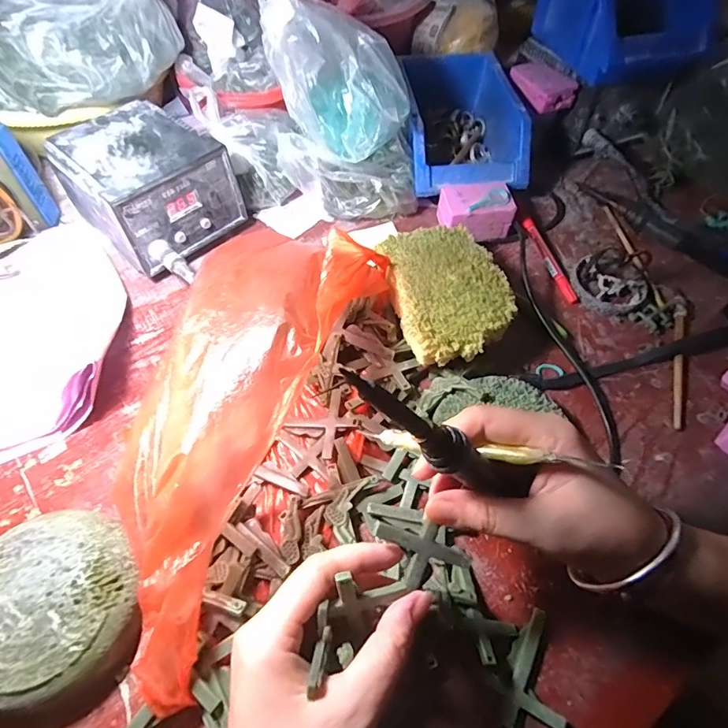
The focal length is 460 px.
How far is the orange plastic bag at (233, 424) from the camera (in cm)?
30.7
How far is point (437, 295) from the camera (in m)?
0.373
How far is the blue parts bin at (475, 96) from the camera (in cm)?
52.2
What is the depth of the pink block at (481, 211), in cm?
48.0
